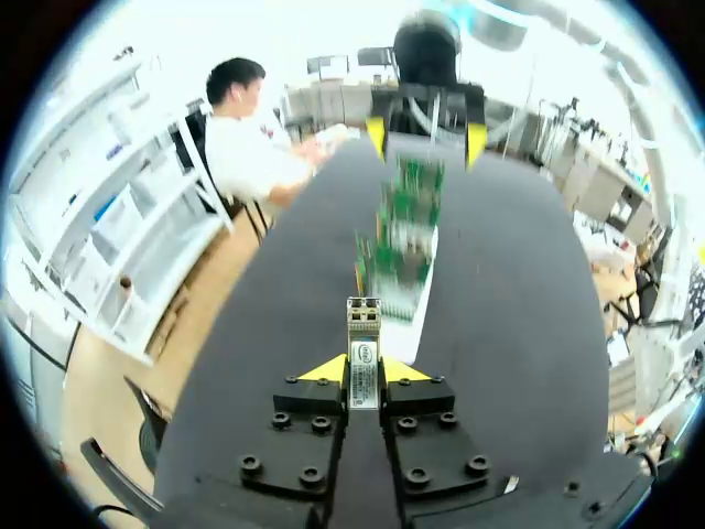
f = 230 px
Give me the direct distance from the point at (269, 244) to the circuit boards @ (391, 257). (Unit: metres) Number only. 0.288
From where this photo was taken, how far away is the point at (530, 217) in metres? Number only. 0.417
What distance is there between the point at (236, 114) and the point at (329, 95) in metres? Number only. 2.374
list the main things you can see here gripper, metal module, green boards, grey table, seated person, white shelves
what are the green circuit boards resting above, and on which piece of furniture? a white base, on the grey table
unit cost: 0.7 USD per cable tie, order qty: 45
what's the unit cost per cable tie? 0.7 USD
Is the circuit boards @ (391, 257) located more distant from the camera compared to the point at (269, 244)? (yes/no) no
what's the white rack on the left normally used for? storing things on shelves
